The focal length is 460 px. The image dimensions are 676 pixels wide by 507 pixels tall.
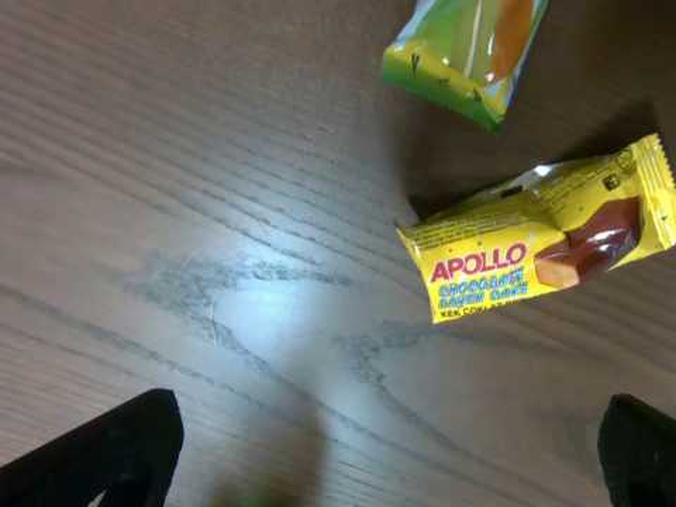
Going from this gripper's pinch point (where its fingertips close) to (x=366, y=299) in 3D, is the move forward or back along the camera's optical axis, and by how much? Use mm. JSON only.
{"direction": "forward", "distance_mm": 121}

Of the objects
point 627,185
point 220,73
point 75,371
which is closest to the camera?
point 627,185

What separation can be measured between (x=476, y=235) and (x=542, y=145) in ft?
0.169

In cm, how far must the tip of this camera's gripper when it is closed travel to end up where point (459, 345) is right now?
13.0

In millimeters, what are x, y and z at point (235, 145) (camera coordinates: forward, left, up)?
(206, 44, 47)

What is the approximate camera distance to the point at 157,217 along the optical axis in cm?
22.0

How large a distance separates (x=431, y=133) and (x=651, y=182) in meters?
0.089

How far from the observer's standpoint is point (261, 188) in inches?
8.22

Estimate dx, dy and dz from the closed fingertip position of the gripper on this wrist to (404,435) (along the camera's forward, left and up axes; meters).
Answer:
(0.137, -0.025, -0.060)

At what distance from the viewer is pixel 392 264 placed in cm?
20.9

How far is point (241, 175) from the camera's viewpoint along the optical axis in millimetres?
209

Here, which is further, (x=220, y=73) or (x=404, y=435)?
(x=404, y=435)

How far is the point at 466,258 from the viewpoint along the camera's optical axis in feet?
0.583

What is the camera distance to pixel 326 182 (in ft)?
0.669

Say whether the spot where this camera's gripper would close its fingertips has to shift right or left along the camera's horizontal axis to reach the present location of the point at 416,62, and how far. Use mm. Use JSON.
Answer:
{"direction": "right", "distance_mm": 19}

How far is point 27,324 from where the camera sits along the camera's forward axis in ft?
0.806

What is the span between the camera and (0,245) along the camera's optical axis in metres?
0.236

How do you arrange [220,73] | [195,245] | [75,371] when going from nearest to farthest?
1. [220,73]
2. [195,245]
3. [75,371]

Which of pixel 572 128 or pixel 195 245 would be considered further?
pixel 195 245

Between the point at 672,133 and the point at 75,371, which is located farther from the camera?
the point at 75,371

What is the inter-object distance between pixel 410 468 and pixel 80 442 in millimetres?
199

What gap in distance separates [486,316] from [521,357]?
2.8 cm

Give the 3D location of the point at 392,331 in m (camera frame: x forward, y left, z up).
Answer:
(0.218, -0.026, -0.037)

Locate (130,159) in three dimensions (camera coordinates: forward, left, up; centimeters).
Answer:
(21.5, 9.2, 4.2)

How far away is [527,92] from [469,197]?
0.161ft

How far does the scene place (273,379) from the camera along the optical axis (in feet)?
0.766

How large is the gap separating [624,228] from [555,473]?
0.450 ft
